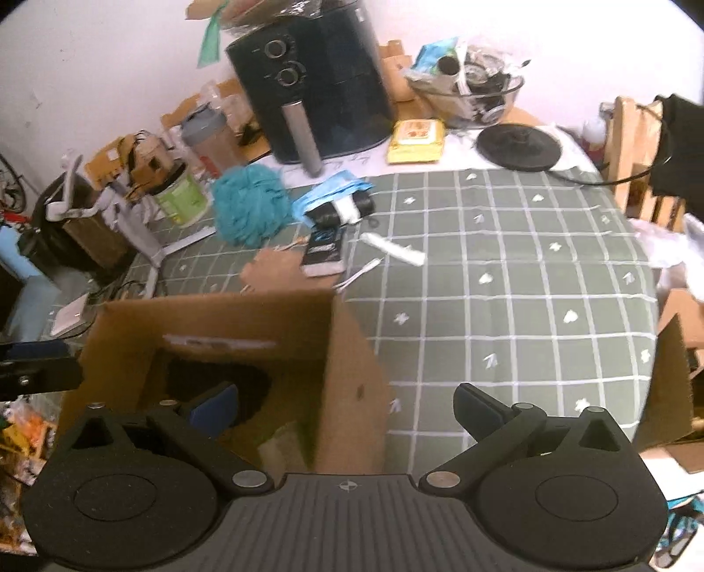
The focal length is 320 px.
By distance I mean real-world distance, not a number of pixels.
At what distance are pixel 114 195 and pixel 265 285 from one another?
314mm

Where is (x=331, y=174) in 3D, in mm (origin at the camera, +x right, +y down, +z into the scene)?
(-28, -233, 552)

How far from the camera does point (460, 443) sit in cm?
27.1

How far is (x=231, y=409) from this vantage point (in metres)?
0.113

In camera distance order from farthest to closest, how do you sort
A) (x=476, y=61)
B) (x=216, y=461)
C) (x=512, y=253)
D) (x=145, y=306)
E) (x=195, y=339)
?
(x=476, y=61)
(x=512, y=253)
(x=195, y=339)
(x=145, y=306)
(x=216, y=461)

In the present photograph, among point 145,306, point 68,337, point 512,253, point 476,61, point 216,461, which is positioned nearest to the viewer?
point 216,461

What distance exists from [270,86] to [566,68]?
72.8 centimetres

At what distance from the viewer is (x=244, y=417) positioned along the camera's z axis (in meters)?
0.334

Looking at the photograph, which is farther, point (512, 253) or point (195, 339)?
point (512, 253)

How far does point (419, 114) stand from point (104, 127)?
1262 millimetres

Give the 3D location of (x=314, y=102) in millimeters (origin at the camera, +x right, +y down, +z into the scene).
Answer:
(-54, -337, 472)

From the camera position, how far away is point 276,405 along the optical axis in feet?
1.097

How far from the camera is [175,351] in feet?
1.045

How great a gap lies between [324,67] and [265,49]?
0.324ft

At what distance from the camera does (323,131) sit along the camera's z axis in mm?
520

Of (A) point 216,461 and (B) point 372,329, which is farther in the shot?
(B) point 372,329

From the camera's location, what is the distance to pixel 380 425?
261 millimetres

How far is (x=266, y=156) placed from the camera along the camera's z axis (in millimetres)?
669

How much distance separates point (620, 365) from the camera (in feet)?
0.819

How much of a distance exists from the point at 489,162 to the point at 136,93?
1.174 m

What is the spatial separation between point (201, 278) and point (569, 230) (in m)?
0.548

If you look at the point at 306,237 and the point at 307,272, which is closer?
the point at 307,272

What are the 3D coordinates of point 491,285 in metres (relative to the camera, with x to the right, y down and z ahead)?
(0.162, -0.023, 0.347)
